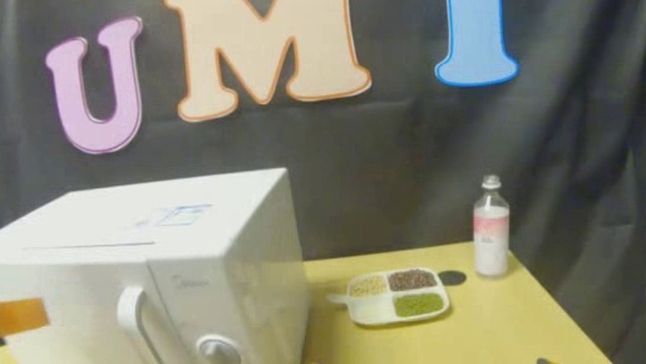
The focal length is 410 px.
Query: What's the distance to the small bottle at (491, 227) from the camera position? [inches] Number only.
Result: 24.0
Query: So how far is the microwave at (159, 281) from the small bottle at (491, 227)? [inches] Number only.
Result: 19.8
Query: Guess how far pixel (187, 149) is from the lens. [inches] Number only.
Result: 29.5
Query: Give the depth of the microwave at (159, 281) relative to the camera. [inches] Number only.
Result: 13.2
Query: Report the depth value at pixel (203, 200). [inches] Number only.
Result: 18.8
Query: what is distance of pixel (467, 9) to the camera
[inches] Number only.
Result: 25.3
